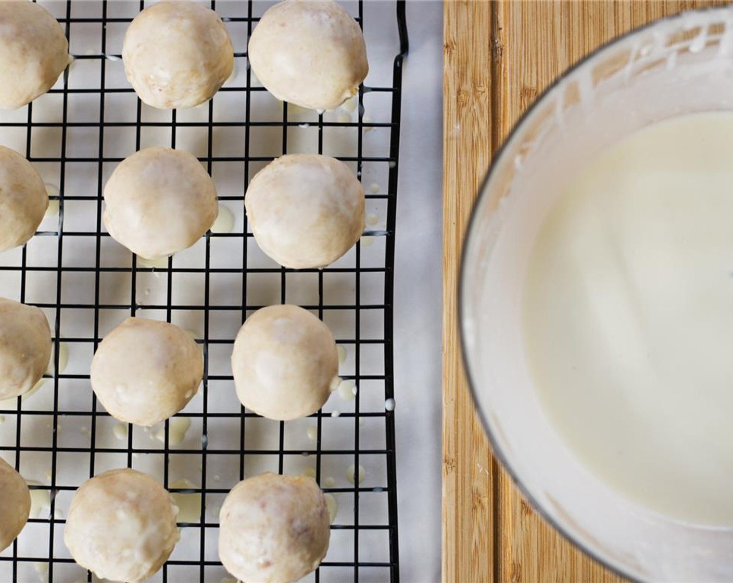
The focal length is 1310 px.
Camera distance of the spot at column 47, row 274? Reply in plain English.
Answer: Roughly 46.8 cm from the viewpoint.
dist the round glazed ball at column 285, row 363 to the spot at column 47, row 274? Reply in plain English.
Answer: I'd say 10.1 cm.
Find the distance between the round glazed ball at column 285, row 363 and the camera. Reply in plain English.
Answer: Looks like 42.6 cm.
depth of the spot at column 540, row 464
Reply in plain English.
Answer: 40.9 cm from the camera.
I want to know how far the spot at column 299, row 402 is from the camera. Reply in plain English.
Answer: Roughly 43.1 cm from the viewpoint.
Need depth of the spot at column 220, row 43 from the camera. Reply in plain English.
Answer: I'd estimate 44.0 cm.
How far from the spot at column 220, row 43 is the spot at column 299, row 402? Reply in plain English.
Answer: Around 12.3 cm, point to point.
